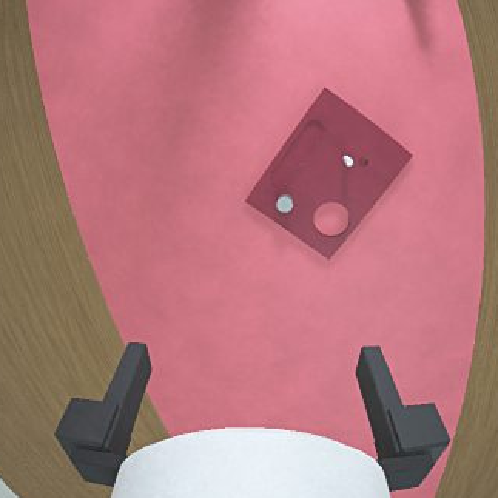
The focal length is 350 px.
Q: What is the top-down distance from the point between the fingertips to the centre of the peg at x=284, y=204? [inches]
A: 0.5
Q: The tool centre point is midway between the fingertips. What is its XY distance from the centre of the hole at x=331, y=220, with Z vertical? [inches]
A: 2.5
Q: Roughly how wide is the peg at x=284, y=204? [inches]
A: 0.8
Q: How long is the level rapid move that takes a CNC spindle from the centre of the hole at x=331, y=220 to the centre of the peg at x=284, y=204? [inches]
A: 2.7
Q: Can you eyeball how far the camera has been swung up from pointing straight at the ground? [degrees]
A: 23
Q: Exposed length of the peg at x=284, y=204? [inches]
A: 0.7
